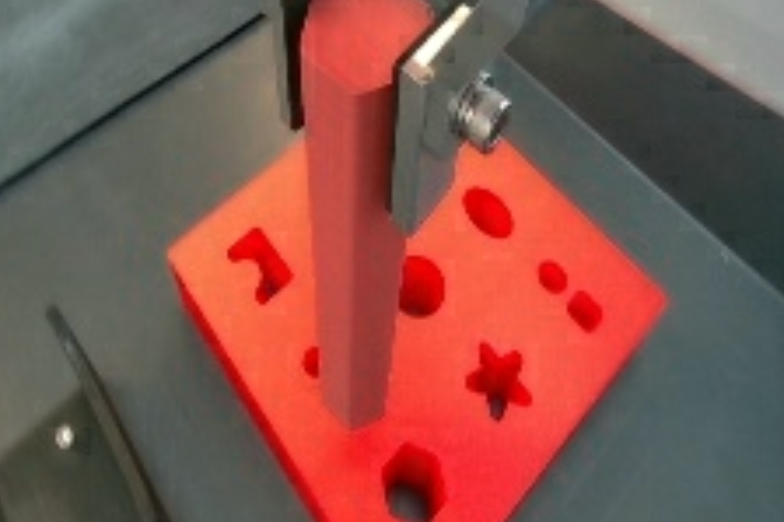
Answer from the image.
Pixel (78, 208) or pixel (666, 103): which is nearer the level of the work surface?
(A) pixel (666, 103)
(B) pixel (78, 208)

B

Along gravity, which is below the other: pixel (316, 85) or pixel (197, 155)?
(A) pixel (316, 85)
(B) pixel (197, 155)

B

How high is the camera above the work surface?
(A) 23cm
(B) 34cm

B

